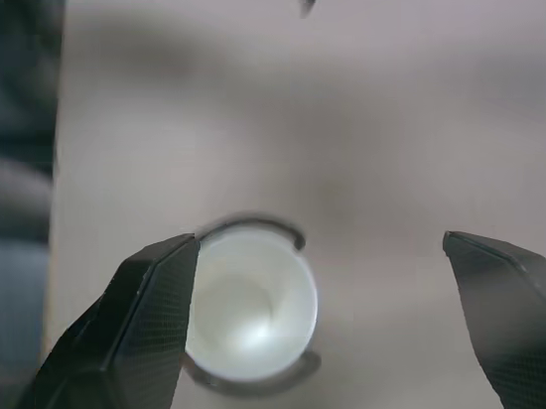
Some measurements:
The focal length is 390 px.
For the surface at (170, 375) versus the top cup @ (245, 314), closer to the camera is the surface at (170, 375).
The distance from the camera to the surface at (68, 338) comes out to 6.2 centimeters.
Measured point to point, the top cup @ (245, 314) and the surface at (143, 277) are 24.0 centimeters apart.
The segment joining the surface at (236, 338) and the surface at (148, 285) has a length of 23.8 centimeters.
